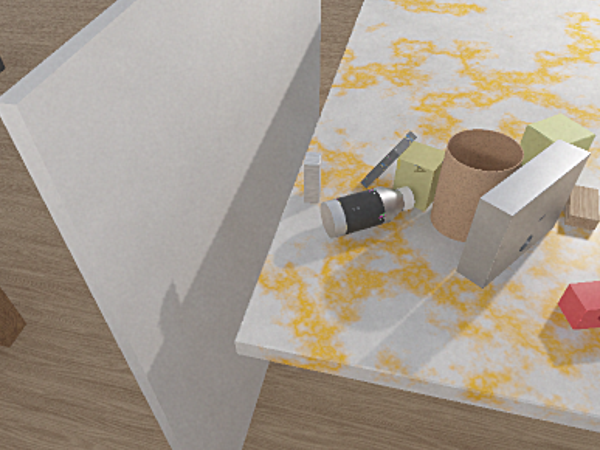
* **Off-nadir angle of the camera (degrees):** 46
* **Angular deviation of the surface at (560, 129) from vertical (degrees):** 90
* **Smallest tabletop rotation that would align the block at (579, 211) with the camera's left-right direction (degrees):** 70
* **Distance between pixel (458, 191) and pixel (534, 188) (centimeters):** 8.4
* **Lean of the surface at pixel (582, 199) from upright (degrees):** 90
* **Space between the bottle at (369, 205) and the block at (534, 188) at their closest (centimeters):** 9.4
